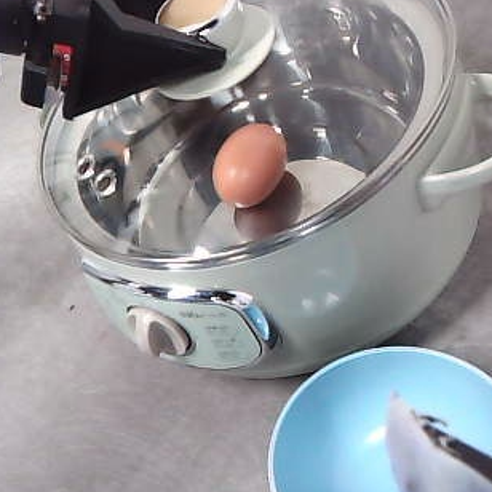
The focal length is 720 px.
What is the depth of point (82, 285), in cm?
55.4
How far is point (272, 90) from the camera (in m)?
0.471
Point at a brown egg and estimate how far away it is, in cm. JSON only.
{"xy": [249, 165], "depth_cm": 43.8}
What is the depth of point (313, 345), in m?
0.383
